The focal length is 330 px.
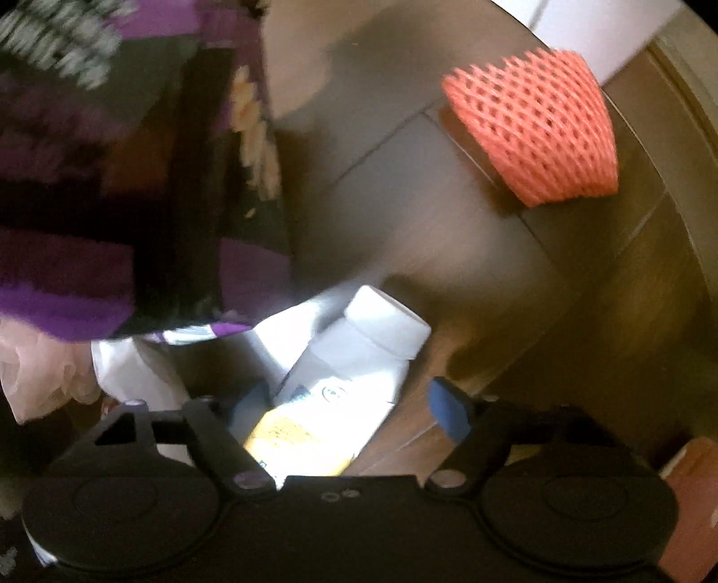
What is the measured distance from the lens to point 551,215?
0.175 m

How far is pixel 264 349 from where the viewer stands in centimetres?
20.4

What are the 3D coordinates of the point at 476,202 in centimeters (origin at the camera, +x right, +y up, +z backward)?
(6.9, 6.2, -18.2)

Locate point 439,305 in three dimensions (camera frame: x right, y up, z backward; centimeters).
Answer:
(4.7, 0.2, -19.0)

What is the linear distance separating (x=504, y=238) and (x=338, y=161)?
10.9 centimetres

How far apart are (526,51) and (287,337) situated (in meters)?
0.260

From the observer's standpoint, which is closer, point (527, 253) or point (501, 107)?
point (501, 107)

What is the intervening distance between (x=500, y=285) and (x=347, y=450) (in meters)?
0.125

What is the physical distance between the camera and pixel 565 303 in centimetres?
17.9

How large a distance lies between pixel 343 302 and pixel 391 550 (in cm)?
16.1

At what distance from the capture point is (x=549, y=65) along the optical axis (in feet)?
0.372

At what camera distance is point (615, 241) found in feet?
0.559

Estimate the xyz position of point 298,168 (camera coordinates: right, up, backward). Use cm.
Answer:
(-3.7, 8.6, -19.1)

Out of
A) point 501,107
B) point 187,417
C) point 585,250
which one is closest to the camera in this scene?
point 187,417

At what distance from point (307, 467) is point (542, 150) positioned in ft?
0.630

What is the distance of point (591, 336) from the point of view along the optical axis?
0.178 metres

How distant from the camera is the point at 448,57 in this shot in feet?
0.569

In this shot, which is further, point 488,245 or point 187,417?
point 488,245

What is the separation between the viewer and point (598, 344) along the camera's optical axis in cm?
17.7

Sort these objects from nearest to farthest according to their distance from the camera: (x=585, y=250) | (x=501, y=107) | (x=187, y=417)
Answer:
(x=187, y=417) → (x=501, y=107) → (x=585, y=250)

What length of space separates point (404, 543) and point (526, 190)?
16.6 centimetres

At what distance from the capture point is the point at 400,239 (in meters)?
0.190

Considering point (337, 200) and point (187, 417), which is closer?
point (187, 417)
